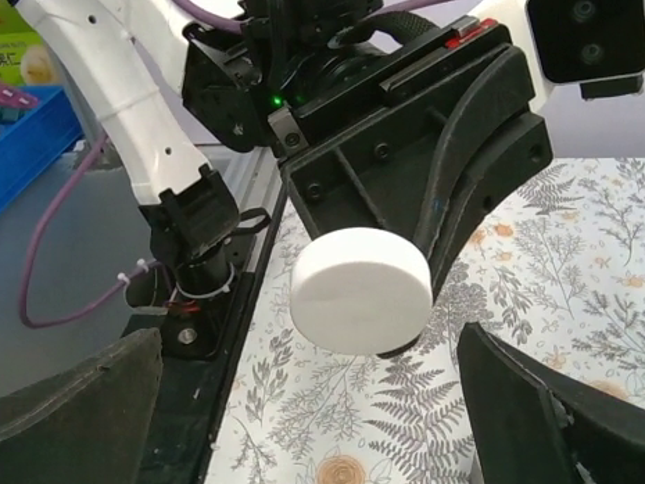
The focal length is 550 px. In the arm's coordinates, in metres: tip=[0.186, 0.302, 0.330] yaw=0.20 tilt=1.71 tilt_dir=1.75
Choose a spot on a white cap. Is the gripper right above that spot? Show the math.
White cap: pixel (362, 280)
Going straight down, the gripper lands at: (310, 339)
Offset right in the picture: about 0.015 m
Offset up in the picture: about 0.002 m
Picture right, in the arm's axes = (cos(yaw), sin(yaw)) = (cos(0.20), sin(0.20)) = (0.980, 0.199)
Picture up, in the arm's axes = (-sin(yaw), cos(yaw)) = (-0.199, 0.980)
Move = offset right * picture right + offset up * picture up = 0.015 * (0.980, 0.199) + 0.002 * (-0.199, 0.980) = (0.014, 0.005) m
Goal = tip + move = (0.186, 0.302) + (0.014, 0.005) = (0.200, 0.307) m
Length of the move = sqrt(0.014^2 + 0.005^2) = 0.015 m
Lined up (within 0.02 m)? 0.015 < 0.02, so yes
